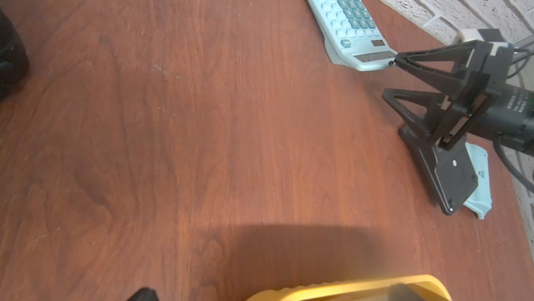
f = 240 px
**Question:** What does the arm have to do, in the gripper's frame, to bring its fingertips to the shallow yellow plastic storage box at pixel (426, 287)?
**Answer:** 15.1 cm right, 13.0 cm down, 9.8 cm forward

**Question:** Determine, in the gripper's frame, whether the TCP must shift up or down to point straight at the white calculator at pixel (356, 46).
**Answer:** up

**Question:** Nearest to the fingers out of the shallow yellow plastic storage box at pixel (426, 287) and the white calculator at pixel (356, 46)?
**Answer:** the shallow yellow plastic storage box

